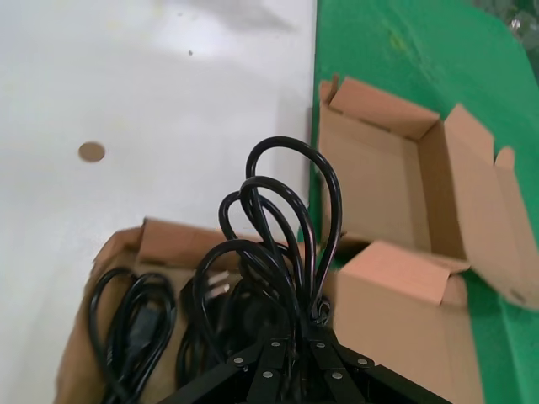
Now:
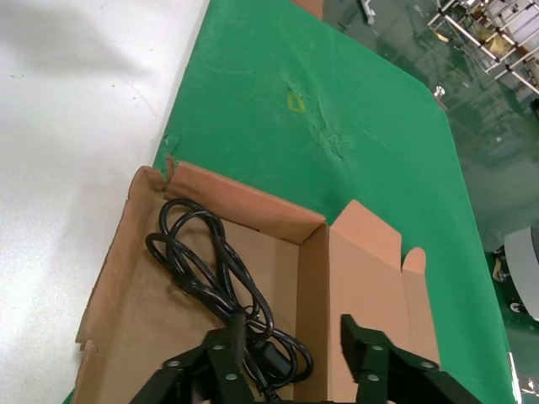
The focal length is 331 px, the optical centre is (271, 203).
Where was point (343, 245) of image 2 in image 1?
[453, 136]
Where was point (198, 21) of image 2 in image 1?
out of view
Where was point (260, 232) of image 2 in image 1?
[390, 132]
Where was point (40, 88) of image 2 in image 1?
[238, 41]
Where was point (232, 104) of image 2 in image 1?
[353, 45]
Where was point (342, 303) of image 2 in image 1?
[459, 171]
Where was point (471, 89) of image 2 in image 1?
[537, 30]
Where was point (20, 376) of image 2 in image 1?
[279, 201]
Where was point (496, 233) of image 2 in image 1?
out of view
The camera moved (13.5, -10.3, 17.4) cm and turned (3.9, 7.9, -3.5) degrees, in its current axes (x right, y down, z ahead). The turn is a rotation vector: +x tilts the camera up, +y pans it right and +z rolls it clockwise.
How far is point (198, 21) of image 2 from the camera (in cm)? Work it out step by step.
Same point in image 1: out of view, so can't triangulate
Depth by eye ≈ 51.6 cm
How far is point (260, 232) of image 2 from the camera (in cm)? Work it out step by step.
Same point in image 1: (390, 132)
Lens distortion: small
With the camera's turn undone = (390, 132) rotated by (-3.9, -7.9, 3.5) degrees = (343, 163)
Disparity in x = 343 − 260 = 83 px
Pixels from centre = 343 − 271 = 72 px
Depth = (focal length × move right − pixels from centre × move ahead) ÷ disparity = (331 × 13.5 − 72 × 17.4) ÷ 83 = (4468.5 − 1252.8) ÷ 83 = 3215.7 ÷ 83 = 38.7 cm
